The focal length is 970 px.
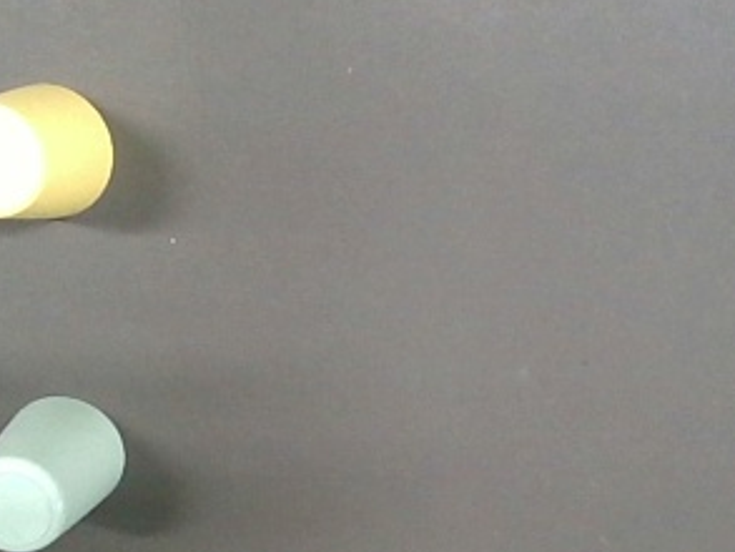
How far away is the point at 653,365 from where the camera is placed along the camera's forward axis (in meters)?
0.58

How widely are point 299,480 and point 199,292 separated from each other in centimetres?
13.3

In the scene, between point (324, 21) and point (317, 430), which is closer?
point (324, 21)

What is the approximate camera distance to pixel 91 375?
0.59 meters

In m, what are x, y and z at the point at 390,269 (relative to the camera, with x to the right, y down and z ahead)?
(0.013, -0.003, 0.576)

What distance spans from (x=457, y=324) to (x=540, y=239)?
7.0cm

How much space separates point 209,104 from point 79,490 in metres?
0.23

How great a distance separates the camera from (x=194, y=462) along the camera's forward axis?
1.970 feet

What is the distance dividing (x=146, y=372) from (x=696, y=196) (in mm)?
342

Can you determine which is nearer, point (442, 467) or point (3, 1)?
point (3, 1)

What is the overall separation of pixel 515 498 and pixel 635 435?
0.275 feet

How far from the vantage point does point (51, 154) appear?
1.631 feet

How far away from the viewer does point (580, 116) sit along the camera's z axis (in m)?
0.56

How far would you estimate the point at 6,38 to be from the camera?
1.827ft

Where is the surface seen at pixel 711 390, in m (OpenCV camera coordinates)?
(0.209, 0.070, 0.585)

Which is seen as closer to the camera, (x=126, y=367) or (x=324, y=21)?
(x=324, y=21)

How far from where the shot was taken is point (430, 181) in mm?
566

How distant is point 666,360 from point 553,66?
0.19 metres

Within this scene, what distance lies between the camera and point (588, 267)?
1.880ft

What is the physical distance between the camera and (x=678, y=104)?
555mm

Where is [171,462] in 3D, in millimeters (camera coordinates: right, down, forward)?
(-122, 117, 601)
